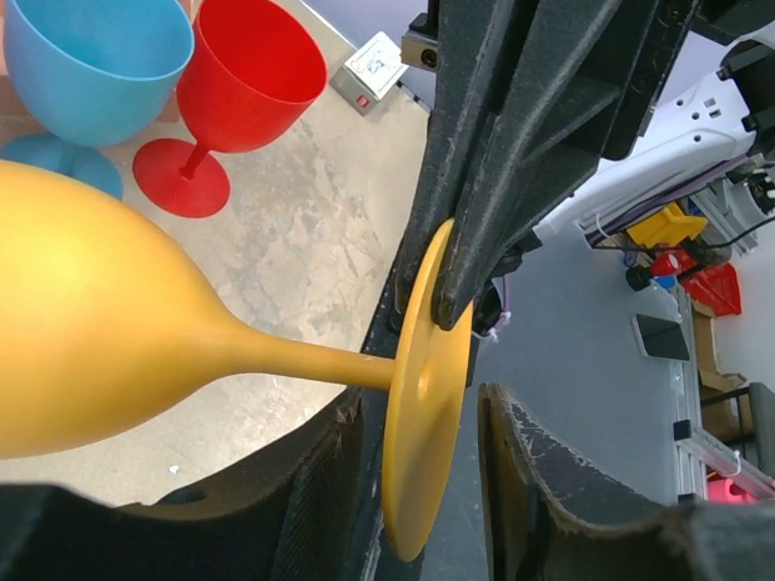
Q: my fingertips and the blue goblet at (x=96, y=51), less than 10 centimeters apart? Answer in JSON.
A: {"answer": false}
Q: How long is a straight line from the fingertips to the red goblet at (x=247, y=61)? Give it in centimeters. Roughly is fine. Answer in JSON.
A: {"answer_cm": 33}
